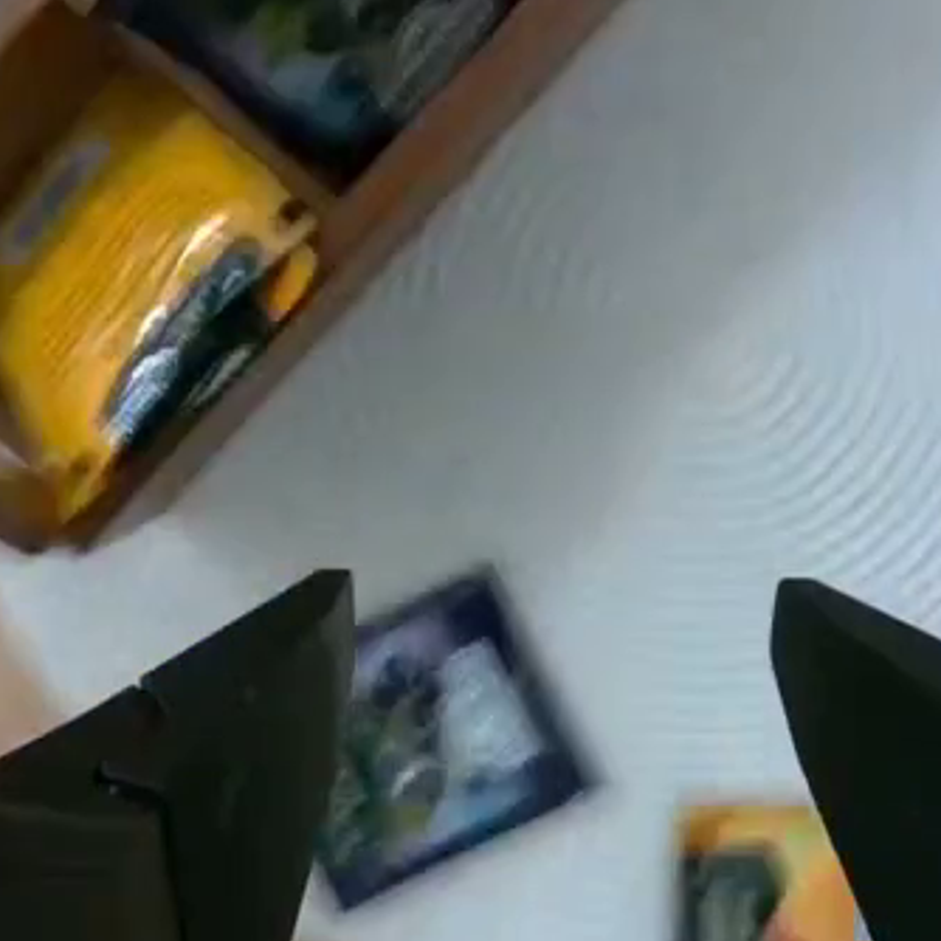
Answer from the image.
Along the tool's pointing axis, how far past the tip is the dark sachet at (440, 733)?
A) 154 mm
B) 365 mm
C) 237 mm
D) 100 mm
D
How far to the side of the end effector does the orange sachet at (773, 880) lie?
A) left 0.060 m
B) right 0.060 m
B
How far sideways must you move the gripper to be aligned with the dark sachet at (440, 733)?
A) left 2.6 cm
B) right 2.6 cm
A
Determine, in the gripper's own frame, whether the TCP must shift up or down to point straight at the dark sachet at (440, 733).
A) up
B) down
B
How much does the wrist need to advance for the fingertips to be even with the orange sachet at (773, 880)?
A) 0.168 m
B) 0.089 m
B
